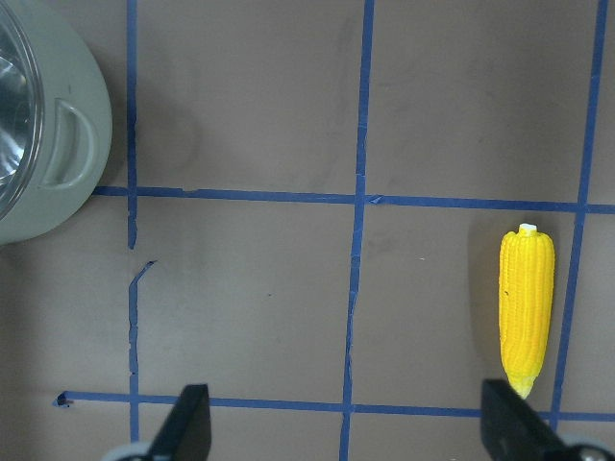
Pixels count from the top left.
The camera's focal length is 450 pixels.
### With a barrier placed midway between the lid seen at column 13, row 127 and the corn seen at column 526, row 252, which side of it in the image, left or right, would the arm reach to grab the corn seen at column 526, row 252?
Right

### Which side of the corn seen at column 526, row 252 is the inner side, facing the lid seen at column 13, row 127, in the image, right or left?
Left

